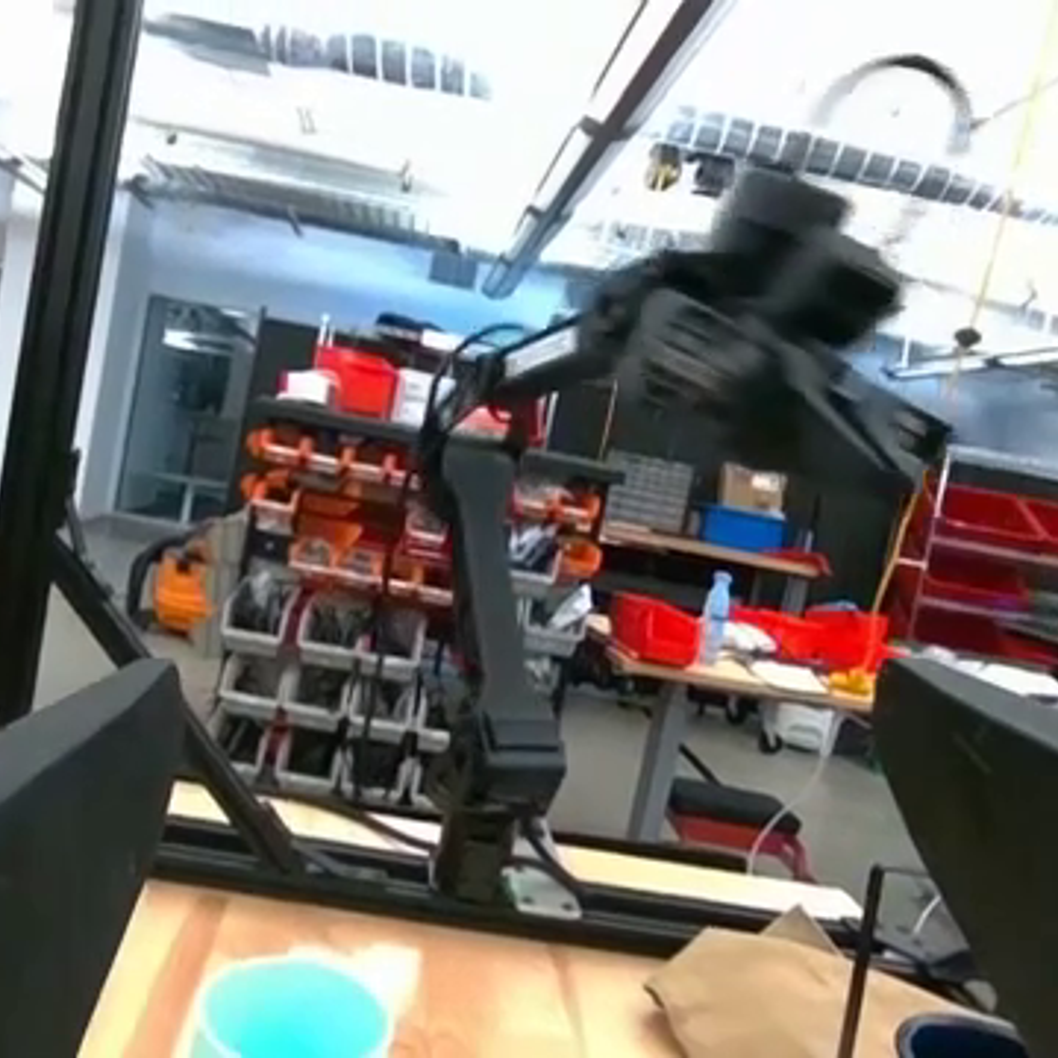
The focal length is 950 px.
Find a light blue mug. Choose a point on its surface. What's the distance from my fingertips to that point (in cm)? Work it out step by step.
Where the fingertips would meet: at (525, 695), depth ≈ 10.9 cm
Light blue mug: at (289, 1009), depth ≈ 43.3 cm
Ahead = object depth - fingertip depth = 43.3 - 10.9 = 32.4 cm
Right of the fingertips ≈ -7.6 cm
Down from the fingertips ≈ 19.9 cm
Straight-line distance = √(ahead² + right² + down²) = √(32.4² + (-7.6)² + 19.9²) = 38.8 cm
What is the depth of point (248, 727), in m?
2.27
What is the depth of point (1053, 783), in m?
0.08
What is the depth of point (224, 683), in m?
2.26
